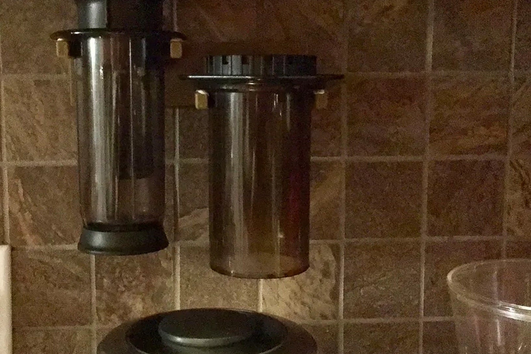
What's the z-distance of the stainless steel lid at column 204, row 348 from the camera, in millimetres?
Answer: approx. 646 mm
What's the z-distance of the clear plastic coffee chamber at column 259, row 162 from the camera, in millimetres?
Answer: approx. 700 mm
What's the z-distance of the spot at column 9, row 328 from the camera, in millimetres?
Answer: approx. 776 mm
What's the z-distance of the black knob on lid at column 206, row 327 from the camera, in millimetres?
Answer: approx. 667 mm
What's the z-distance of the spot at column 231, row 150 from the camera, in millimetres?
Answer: approx. 709 mm
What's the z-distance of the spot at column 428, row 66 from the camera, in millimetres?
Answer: approx. 783 mm
